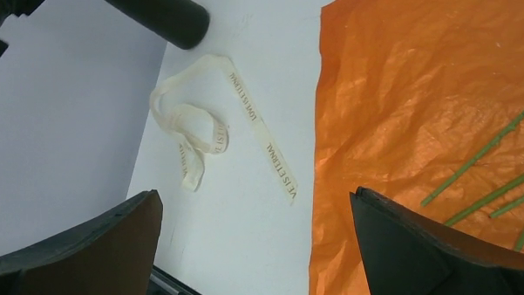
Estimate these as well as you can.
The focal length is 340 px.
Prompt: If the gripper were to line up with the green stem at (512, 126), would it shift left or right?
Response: Right

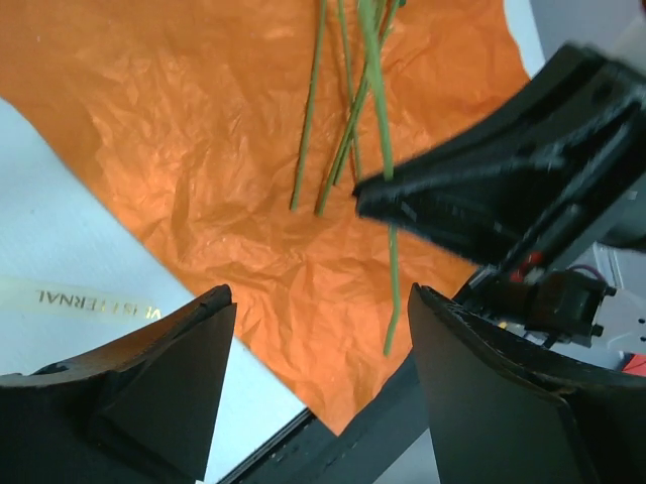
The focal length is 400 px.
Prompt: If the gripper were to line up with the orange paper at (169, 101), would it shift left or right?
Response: Left

